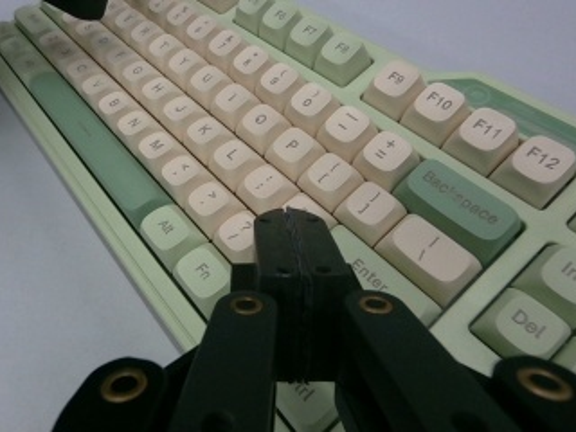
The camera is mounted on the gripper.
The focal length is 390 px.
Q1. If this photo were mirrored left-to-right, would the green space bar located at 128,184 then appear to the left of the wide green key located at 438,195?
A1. No

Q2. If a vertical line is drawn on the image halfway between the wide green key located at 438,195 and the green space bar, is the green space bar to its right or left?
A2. Left

